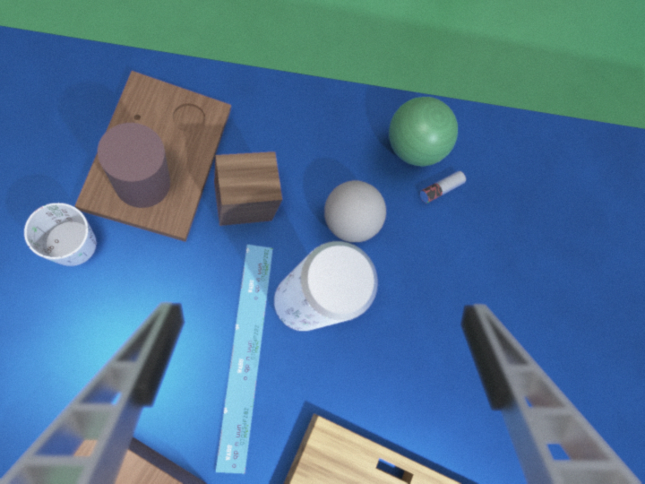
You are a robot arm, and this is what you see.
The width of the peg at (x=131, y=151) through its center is 4.7 centimeters.
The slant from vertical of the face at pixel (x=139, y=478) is 90°.
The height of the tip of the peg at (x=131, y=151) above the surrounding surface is 6.6 centimeters.
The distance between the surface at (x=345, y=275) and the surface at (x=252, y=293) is 13.9 centimeters.
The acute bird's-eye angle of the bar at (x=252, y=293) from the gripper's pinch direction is 85°.
